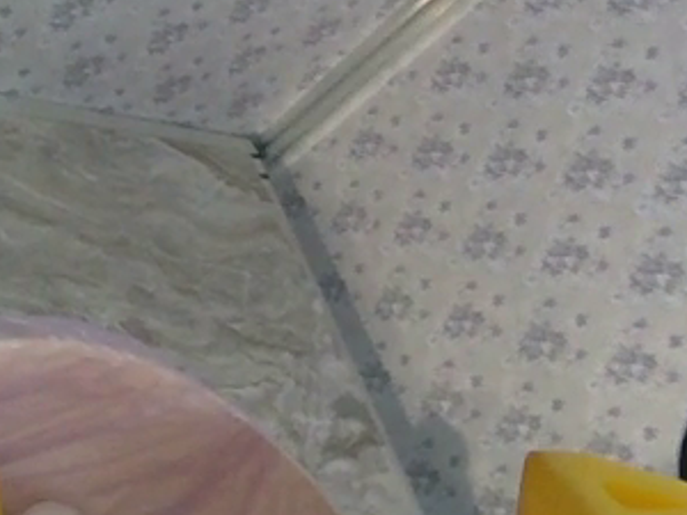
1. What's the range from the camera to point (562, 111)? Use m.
Depth: 0.910 m.
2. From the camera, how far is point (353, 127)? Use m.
Its depth is about 1.056 m.
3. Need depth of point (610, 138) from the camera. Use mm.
About 883 mm.
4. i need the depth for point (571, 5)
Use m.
0.904 m or so.
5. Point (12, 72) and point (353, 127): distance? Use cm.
Approximately 41.3 cm.
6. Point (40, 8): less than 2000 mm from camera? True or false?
true
